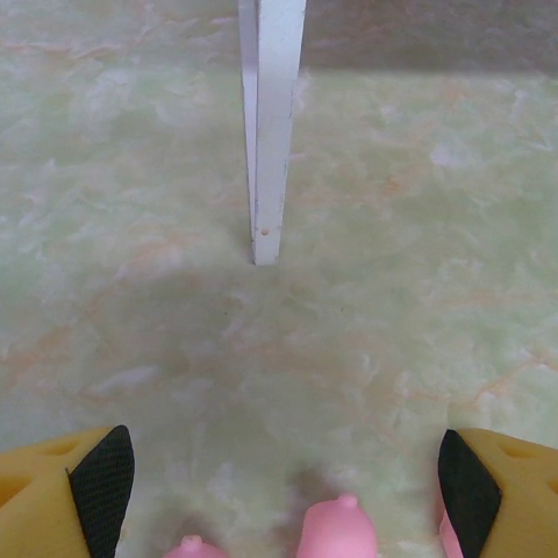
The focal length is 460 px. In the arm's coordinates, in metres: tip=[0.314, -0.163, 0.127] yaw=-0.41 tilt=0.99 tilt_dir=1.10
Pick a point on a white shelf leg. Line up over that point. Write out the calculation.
White shelf leg: pixel (267, 128)
Spot straight below the gripper: (260, 468)
Error right in the picture ≈ -0.007 m
Error up in the picture ≈ 0.094 m
Picture right, in the arm's axes = (cos(yaw), sin(yaw)) = (cos(-0.41), sin(-0.41)) = (0.917, -0.399)
Picture up, in the arm's axes = (-sin(yaw), cos(yaw)) = (0.399, 0.917)
Move = error right × picture right + error up × picture up = -0.007 × (0.917, -0.399) + 0.094 × (0.399, 0.917) = (0.031, 0.089) m
Target = tip + move = (0.314, -0.163) + (0.031, 0.089) = (0.345, -0.074) m
Distance to move = √(0.031² + 0.089²) = 0.094 m
Already lined up (within 0.02 m)? 0.094 ≥ 0.02, so no
